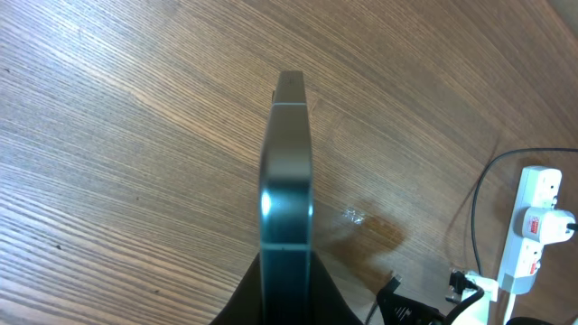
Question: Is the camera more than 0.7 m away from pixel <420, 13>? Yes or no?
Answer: no

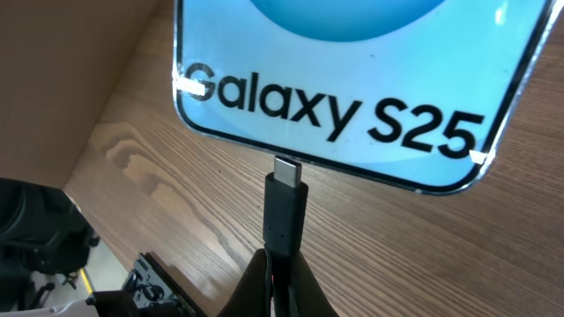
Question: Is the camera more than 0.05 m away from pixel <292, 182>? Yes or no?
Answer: yes

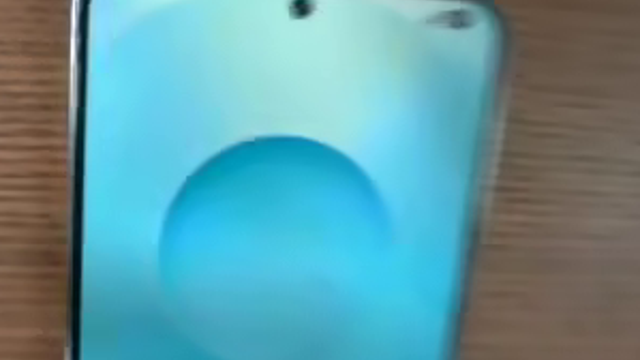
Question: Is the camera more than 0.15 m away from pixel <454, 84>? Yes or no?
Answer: no

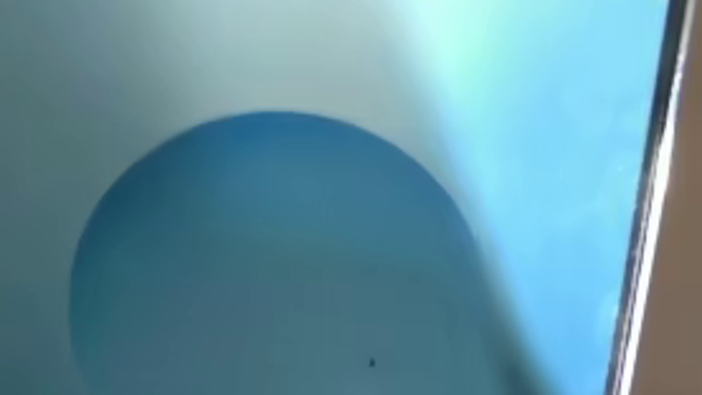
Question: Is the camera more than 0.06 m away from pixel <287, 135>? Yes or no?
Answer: yes

